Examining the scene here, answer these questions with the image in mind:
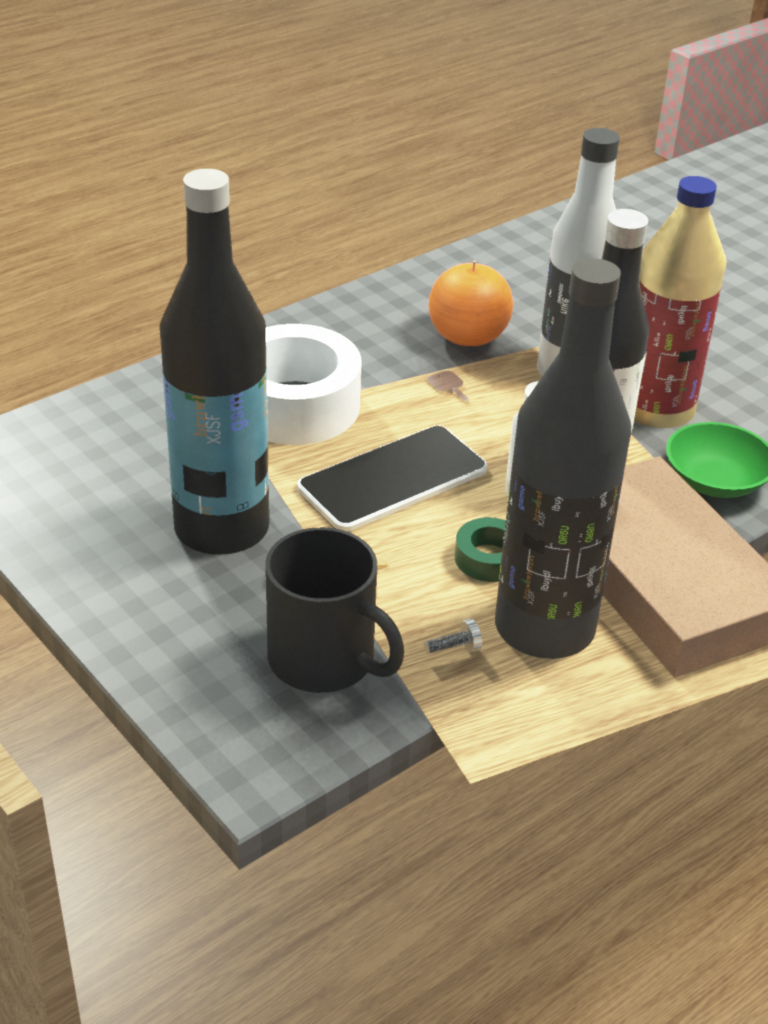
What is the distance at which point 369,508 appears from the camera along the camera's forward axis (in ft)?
3.915

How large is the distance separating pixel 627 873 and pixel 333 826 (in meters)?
0.363

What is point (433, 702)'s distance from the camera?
1044 millimetres

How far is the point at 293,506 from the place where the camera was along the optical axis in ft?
3.953

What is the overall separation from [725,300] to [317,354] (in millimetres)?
434

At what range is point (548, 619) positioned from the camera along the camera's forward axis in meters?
1.057

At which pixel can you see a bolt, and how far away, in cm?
[462,637], 107.4 cm

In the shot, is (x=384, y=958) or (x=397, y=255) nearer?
(x=384, y=958)

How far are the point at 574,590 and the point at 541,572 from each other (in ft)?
0.094

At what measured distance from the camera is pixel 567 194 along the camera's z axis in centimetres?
314.8

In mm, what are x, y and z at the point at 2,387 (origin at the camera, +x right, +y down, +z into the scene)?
(-651, -212, 2536)

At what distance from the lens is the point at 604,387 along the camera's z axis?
3.132 ft

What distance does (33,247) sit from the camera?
2.901 m

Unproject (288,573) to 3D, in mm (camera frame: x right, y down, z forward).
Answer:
(-68, 44, 1062)

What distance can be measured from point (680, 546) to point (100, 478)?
18.57 inches

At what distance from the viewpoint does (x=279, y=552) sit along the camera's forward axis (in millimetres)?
1041

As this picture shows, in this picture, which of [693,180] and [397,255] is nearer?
[693,180]

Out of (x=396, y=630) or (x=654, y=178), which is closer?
(x=396, y=630)
